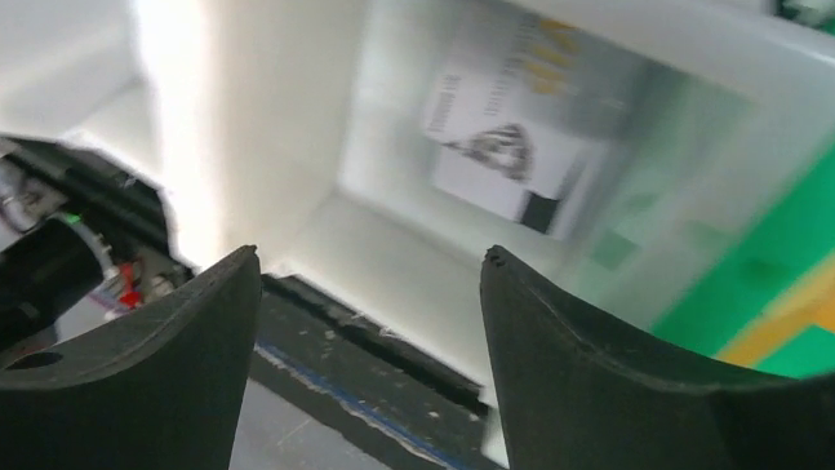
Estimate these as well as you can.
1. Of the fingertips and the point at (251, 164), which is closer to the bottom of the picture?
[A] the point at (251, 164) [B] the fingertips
B
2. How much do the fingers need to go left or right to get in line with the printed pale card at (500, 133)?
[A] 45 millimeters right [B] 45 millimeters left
A
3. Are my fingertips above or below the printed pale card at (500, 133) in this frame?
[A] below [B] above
A
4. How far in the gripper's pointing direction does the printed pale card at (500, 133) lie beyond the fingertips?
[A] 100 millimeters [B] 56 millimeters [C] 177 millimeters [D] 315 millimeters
B
